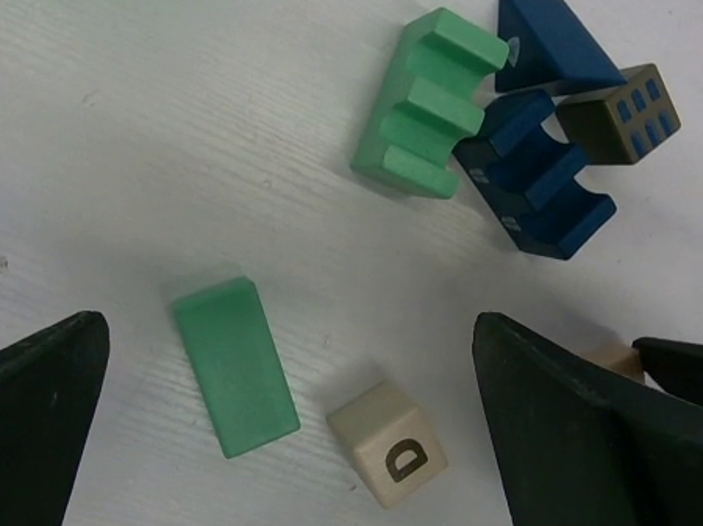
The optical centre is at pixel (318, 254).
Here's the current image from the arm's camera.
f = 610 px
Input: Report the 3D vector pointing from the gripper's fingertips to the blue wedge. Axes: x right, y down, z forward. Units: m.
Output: (0.097, -0.103, 0.075)
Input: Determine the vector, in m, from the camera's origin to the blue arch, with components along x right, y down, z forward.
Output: (0.082, -0.030, 0.229)
